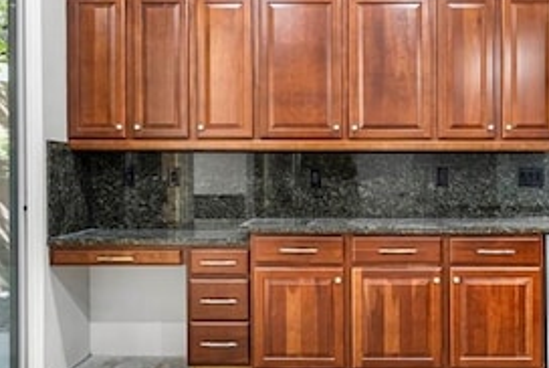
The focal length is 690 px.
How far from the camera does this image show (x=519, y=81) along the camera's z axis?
388cm

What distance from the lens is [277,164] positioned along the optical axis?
433cm

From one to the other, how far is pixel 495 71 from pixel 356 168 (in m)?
1.01

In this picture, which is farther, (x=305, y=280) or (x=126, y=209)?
(x=126, y=209)

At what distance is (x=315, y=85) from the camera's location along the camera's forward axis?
3.98 meters

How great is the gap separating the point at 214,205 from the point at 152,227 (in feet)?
1.38

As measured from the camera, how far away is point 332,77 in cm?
398

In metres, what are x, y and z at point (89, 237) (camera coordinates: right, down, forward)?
(-1.03, 0.30, 3.90)

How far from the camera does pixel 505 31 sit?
3892 mm

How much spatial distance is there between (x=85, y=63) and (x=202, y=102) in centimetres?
73

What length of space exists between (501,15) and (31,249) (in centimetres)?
290

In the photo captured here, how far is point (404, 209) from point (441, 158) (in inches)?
15.3

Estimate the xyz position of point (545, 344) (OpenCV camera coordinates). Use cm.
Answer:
(148, 87, 364)

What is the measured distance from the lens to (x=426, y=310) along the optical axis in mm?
3688

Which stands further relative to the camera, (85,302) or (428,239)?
(85,302)

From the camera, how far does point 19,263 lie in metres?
3.59

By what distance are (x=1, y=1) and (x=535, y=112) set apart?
9.57ft

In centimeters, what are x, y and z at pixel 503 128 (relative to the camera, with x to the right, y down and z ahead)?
(132, -32, 390)

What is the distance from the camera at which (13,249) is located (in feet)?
11.6

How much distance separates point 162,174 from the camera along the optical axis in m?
4.38
